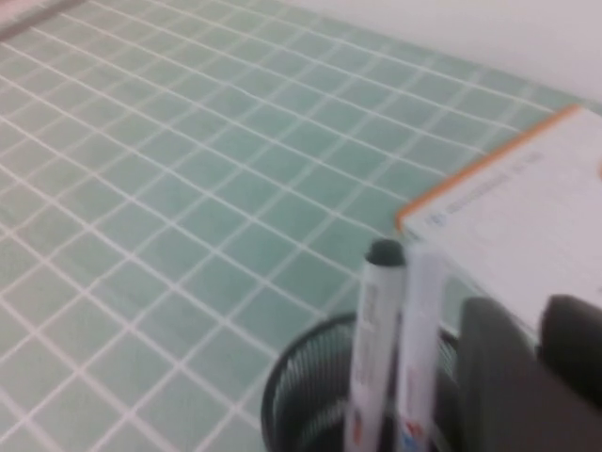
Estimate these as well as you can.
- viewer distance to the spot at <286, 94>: 54.8 cm
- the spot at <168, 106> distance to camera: 55.4 cm
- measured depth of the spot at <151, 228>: 44.3 cm
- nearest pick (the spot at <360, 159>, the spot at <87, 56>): the spot at <360, 159>
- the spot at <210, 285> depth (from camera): 40.0 cm
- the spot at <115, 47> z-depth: 64.6 cm
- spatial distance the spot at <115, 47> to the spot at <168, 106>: 14.9 cm
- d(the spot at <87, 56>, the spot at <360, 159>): 35.6 cm
